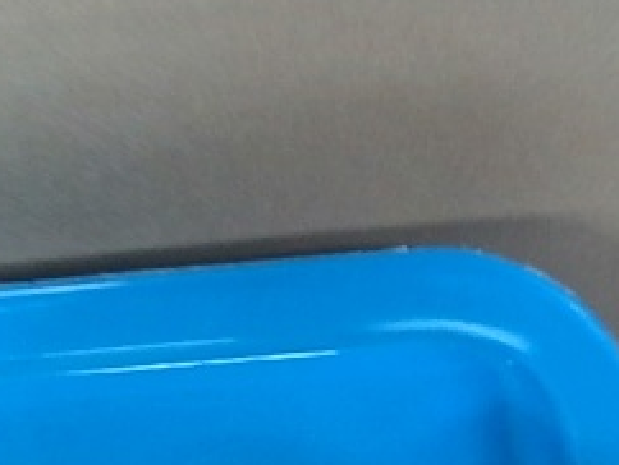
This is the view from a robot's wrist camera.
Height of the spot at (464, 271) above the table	3 centimeters.
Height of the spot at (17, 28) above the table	0 centimeters.
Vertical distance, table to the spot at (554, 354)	3 centimeters.
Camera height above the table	19 centimeters.
